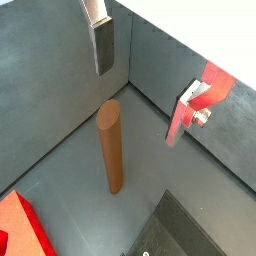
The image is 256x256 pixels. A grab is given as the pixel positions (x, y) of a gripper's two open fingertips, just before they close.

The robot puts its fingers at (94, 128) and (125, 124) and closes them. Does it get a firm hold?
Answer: Yes

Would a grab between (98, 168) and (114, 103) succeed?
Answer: Yes

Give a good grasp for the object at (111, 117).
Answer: [[90, 138], [129, 130]]

